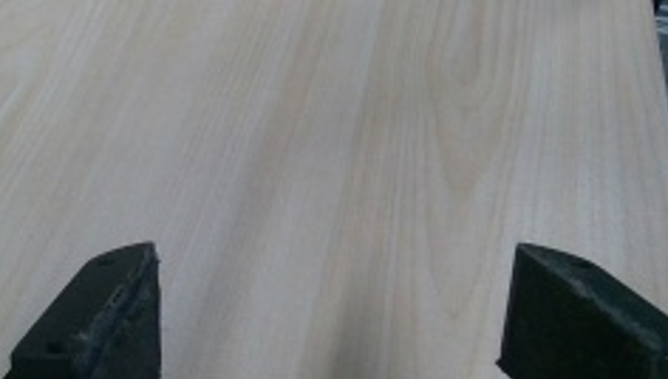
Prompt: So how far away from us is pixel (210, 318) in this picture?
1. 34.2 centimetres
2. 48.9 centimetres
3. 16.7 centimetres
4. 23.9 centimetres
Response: 3

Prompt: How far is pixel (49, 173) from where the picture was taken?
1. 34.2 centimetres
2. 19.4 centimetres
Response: 2

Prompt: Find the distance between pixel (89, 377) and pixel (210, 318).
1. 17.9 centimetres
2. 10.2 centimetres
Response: 2

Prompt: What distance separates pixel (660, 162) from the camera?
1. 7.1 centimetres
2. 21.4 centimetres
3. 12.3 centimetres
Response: 2

